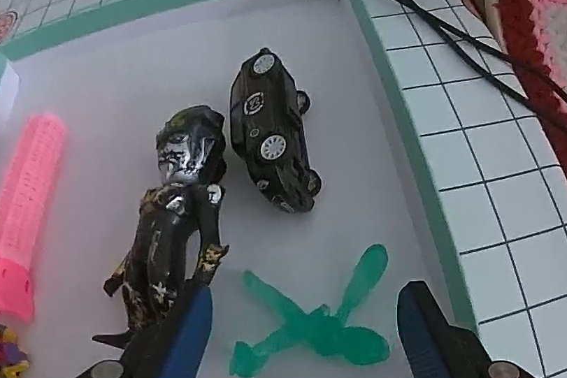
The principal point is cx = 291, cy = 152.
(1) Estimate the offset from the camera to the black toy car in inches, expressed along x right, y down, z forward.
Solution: -0.5, -1.1, 6.5
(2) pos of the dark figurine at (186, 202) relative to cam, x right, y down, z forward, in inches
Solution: -1.6, 0.4, 5.9
